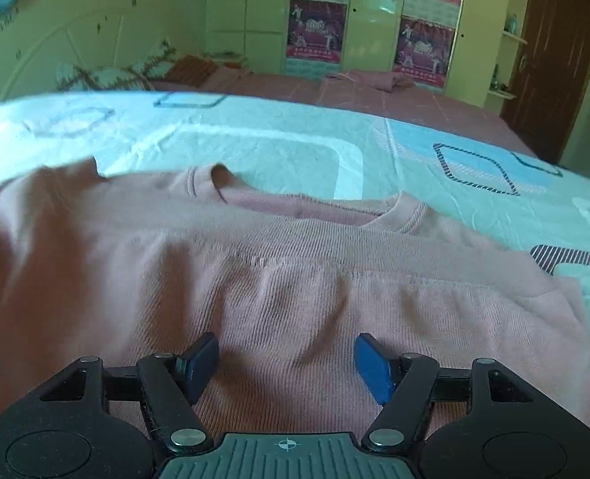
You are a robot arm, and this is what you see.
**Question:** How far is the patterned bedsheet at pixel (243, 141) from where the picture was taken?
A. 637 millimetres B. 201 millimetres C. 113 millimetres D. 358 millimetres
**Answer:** D.

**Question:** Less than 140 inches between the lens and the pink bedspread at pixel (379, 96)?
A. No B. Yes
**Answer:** B.

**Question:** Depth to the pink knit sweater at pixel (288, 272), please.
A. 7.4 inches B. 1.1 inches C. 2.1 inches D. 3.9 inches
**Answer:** A.

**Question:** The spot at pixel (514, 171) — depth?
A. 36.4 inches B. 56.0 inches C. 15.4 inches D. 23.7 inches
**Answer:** C.

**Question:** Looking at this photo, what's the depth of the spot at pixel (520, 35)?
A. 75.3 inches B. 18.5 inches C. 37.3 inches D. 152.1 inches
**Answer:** A.

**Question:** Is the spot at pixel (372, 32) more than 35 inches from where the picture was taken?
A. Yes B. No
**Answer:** A.

